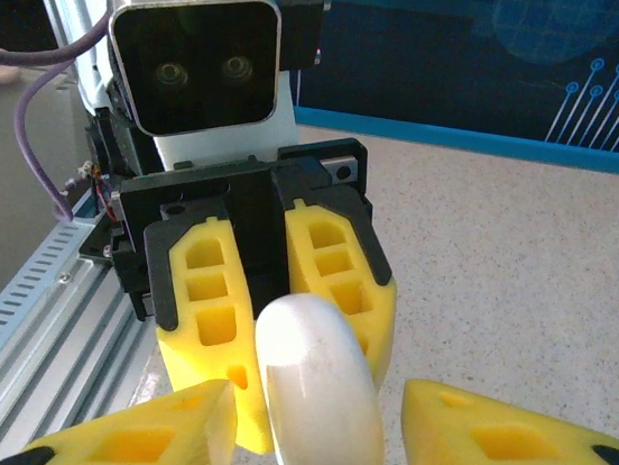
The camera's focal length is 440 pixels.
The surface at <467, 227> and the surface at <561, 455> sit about 52.9 cm from each other.
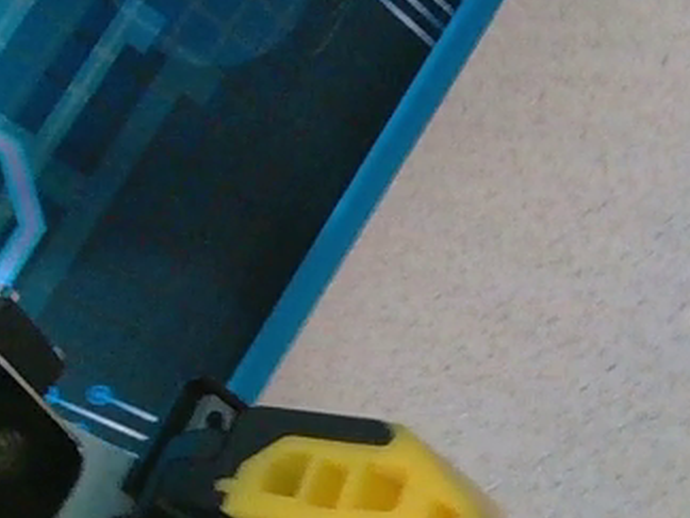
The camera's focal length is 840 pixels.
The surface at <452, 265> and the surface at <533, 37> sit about 20.9 cm from each other.
